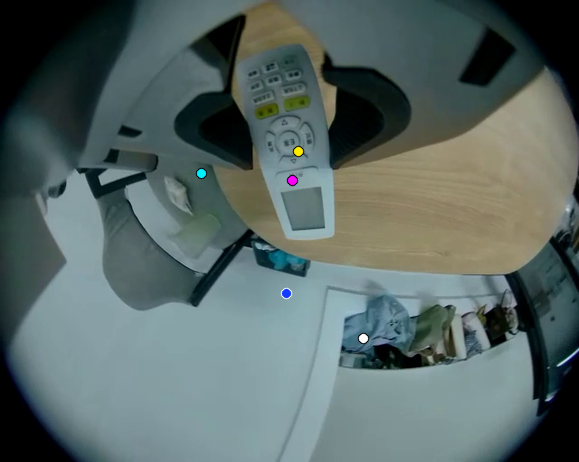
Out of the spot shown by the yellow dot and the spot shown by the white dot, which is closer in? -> Looking at the spot shown by the yellow dot and the spot shown by the white dot, the camera sits closer to the spot shown by the yellow dot.
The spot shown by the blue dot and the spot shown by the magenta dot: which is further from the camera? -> As for the spot shown by the blue dot and the spot shown by the magenta dot, the farther away is the spot shown by the blue dot.
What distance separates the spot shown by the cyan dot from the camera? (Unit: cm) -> The estimated depth of the spot shown by the cyan dot from the camera is 23.9 centimetres.
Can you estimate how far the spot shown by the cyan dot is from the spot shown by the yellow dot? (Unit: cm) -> The spot shown by the yellow dot and the spot shown by the cyan dot sit about 25.2 centimetres from each other.
